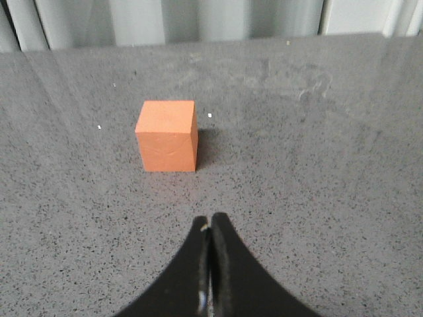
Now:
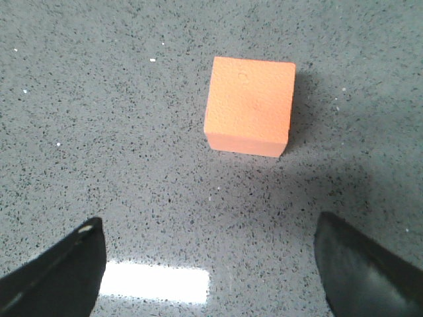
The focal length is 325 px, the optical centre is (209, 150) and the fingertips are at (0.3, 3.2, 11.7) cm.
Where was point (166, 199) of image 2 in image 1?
[105, 205]
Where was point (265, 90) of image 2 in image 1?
[176, 112]
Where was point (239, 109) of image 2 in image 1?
[159, 120]
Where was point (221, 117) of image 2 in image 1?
[147, 124]
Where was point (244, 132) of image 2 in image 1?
[162, 129]
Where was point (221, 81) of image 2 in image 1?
[148, 110]
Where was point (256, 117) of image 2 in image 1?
[170, 123]
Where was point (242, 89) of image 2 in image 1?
[161, 113]
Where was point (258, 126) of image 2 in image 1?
[171, 126]
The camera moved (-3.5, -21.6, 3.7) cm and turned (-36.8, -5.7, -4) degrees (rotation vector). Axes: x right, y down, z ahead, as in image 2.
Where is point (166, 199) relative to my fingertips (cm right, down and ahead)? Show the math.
Same point in image 1: (105, 205)
Lens distortion: small
Without the rotation = (105, 205) rotated by (36.8, 5.7, 4) degrees = (135, -23)
Disparity in y = -23 - 199 = -222 px
Pixels from centre = -23 - 150 = -173 px
Depth = (focal length * move down - pixels from centre * move ahead) / disparity = (325 * (-21.6) - (-173) * 3.7) / (-222) = (-7020 - (-640.1)) / (-222) = -6379.9 / (-222) = 28.7 cm
Right of the camera = (x - centre x) * depth / focal length = (166 - 209) * 28.7 / 325 = -3.8 cm
Down from the camera = (y - centre y) * depth / focal length = (199 - 150) * 28.7 / 325 = 4.3 cm
From the fingertips = (right, down, depth) - fingertips = (-3.8, 4.3, 28.7) - (0.3, 3.2, 11.7) = (-4.1, 1.1, 17.0) cm
Between the fingers? no
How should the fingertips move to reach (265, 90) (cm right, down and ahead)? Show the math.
Same point in image 1: (176, 112)
Lens distortion: small
Without the rotation = (176, 112) rotated by (36.8, 5.7, 4) degrees = (217, -159)
Disparity in y = -159 - 90 = -249 px
Pixels from centre = -159 - 150 = -309 px
Depth = (focal length * move down - pixels from centre * move ahead) / disparity = (325 * (-21.6) - (-309) * 3.7) / (-249) = (-7020 - (-1143.3)) / (-249) = -5876.7 / (-249) = 23.6 cm
Right of the camera = (x - centre x) * depth / focal length = (265 - 209) * 23.6 / 325 = 4.1 cm
Down from the camera = (y - centre y) * depth / focal length = (90 - 150) * 23.6 / 325 = -4.4 cm
From the fingertips = (right, down, depth) - fingertips = (4.1, -4.4, 23.6) - (0.3, 3.2, 11.7) = (3.8, -7.6, 11.9) cm
Between the fingers? no
